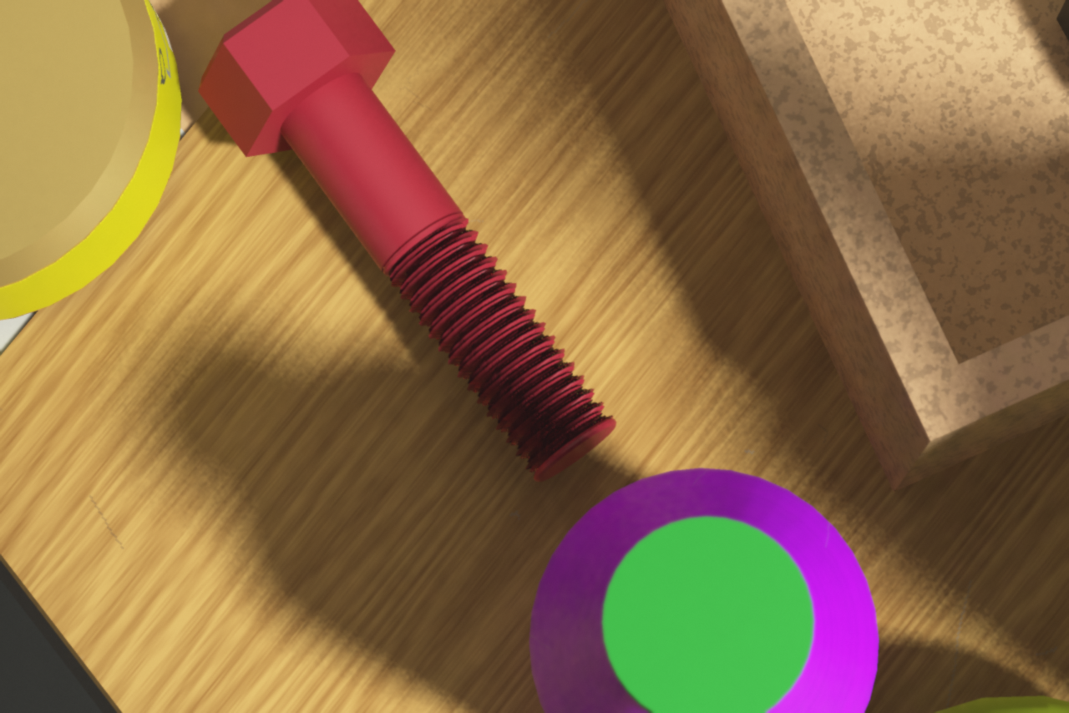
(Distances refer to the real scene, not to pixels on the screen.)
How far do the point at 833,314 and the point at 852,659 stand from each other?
0.105 meters

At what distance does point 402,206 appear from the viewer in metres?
0.531

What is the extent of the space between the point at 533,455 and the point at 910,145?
0.099m

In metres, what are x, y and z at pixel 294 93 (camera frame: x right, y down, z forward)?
(-0.046, -0.050, 0.530)

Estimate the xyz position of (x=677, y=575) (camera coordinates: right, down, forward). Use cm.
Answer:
(2.0, 3.1, 39.7)

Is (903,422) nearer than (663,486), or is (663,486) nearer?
(663,486)

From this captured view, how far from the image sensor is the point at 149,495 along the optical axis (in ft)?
1.804

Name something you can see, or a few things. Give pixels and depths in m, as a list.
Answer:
- bottle (703, 604): 0.396 m

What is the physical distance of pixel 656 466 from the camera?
54.6 centimetres

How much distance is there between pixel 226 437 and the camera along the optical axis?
551mm

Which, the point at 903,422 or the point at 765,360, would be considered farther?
the point at 765,360

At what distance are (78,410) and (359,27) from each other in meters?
0.094

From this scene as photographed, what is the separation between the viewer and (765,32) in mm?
482

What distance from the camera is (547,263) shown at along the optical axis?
0.554 meters

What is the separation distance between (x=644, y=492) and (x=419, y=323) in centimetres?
10.9

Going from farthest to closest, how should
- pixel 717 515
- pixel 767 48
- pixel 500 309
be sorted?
1. pixel 500 309
2. pixel 767 48
3. pixel 717 515

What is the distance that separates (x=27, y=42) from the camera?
0.530 m

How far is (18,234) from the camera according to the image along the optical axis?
0.524 metres
